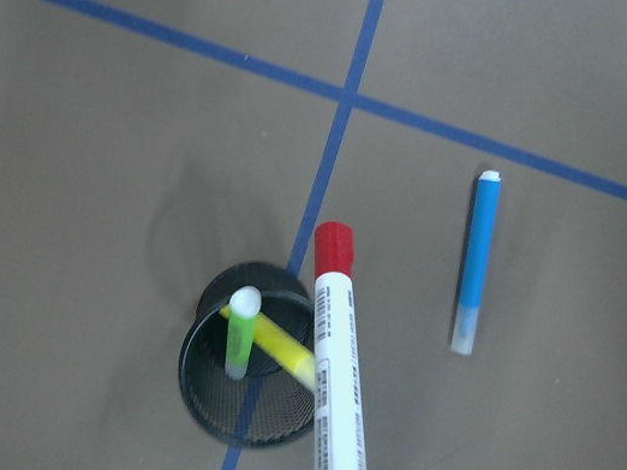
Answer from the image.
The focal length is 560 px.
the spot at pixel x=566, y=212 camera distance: 42.3 cm
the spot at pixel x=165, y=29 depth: 36.3 cm
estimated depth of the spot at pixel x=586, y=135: 41.7 cm
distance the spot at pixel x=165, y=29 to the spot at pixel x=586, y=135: 31.3 cm
